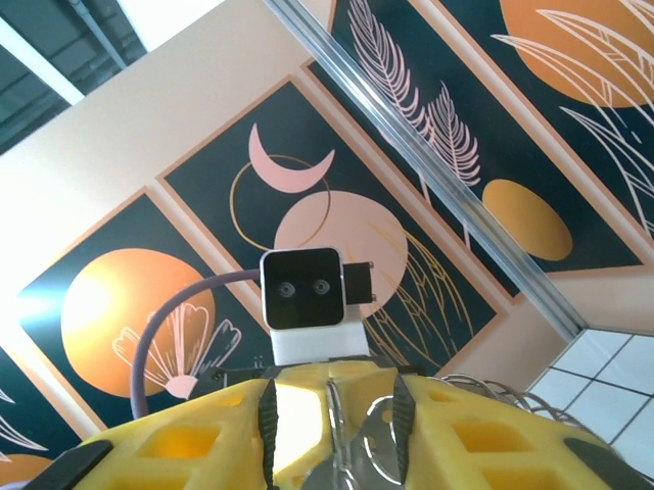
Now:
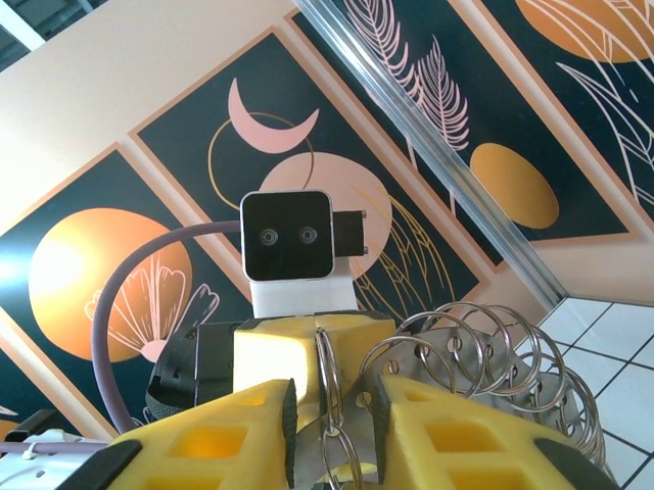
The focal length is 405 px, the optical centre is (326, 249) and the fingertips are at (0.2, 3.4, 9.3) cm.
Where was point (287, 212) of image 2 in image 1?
[302, 267]
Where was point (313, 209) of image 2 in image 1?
[325, 264]
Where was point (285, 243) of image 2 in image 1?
[301, 294]
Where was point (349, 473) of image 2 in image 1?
out of view
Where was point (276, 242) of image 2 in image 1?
[293, 294]
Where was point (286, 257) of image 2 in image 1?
[302, 307]
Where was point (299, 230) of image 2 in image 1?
[314, 282]
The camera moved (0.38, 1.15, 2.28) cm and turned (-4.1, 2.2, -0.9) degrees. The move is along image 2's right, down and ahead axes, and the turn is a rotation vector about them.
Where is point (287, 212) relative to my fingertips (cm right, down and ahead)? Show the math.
In image 1: (302, 267)
Lens distortion: small
Without the rotation = (302, 267) rotated by (4.1, -2.2, 0.9) degrees = (286, 238)
Disparity in y = 238 − 212 = 26 px
Pixels from centre = 238 − 249 = -11 px
Depth = (focal length × move down − pixels from centre × move ahead) / disparity = (405 × 1.15 − (-11) × 2.28) / 26 = (465.75 − (-25.08)) / 26 = 490.83 / 26 = 18.9 cm
Right of the camera = (x − centre x) × depth / focal length = (287 − 326) × 18.9 / 405 = -1.8 cm
Down from the camera = (y − centre y) × depth / focal length = (212 − 249) × 18.9 / 405 = -1.7 cm
Offset = (right, down, depth) − fingertips = (-1.8, -1.7, 18.9) − (0.2, 3.4, 9.3) = (-2.0, -5.1, 9.6) cm
Would closing now pinch that exact spot? no
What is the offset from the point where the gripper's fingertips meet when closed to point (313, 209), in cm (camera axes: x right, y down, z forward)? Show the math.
In image 1: (325, 264)
Lens distortion: small
Without the rotation = (325, 264) rotated by (4.1, -2.2, 0.9) degrees = (309, 235)
Disparity in y = 235 − 209 = 26 px
Pixels from centre = 235 − 249 = -14 px
Depth = (focal length × move down − pixels from centre × move ahead) / disparity = (405 × 1.15 − (-14) × 2.28) / 26 = (465.75 − (-31.92)) / 26 = 497.67 / 26 = 19.1 cm
Right of the camera = (x − centre x) × depth / focal length = (313 − 326) × 19.1 / 405 = -0.6 cm
Down from the camera = (y − centre y) × depth / focal length = (209 − 249) × 19.1 / 405 = -1.9 cm
Offset = (right, down, depth) − fingertips = (-0.6, -1.9, 19.1) − (0.2, 3.4, 9.3) = (-0.8, -5.3, 9.8) cm
Would closing now pinch that exact spot? no
